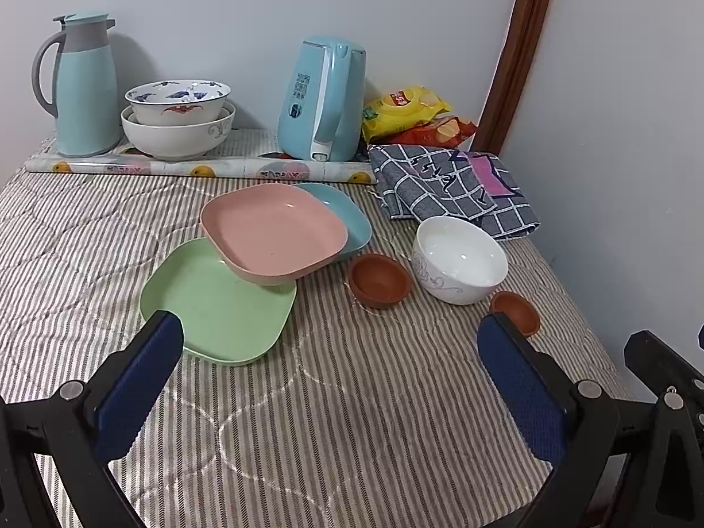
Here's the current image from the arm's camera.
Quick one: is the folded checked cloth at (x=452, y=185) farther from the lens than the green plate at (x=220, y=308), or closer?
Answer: Farther
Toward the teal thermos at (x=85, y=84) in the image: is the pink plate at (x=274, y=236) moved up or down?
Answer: Up
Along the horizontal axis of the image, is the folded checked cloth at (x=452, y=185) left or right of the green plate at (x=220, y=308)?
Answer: Right
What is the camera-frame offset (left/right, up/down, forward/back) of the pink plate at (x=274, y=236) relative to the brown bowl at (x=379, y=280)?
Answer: Left: 11.9cm, up: 5.1cm and back: 1.0cm
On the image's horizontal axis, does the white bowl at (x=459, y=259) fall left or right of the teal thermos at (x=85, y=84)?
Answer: Right
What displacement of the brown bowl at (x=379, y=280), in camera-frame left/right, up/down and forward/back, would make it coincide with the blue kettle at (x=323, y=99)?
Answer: Left: 6.7cm, up: 25.1cm and forward: 11.8cm
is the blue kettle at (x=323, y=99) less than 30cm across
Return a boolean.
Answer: True
